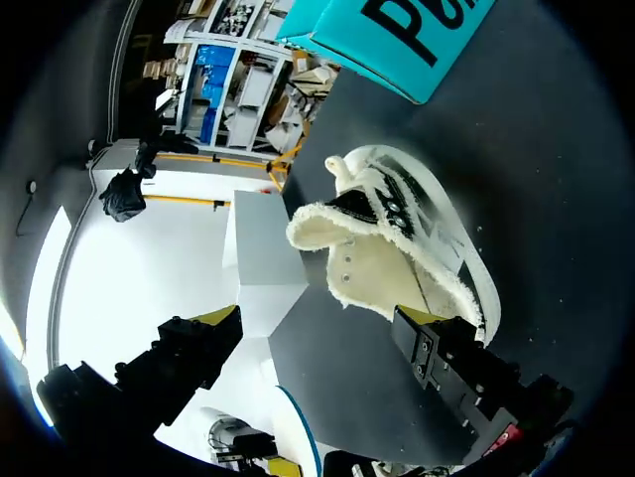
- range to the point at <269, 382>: 48.9 inches.
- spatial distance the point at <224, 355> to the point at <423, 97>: 11.4 inches.
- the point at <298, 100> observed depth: 61.5 inches.
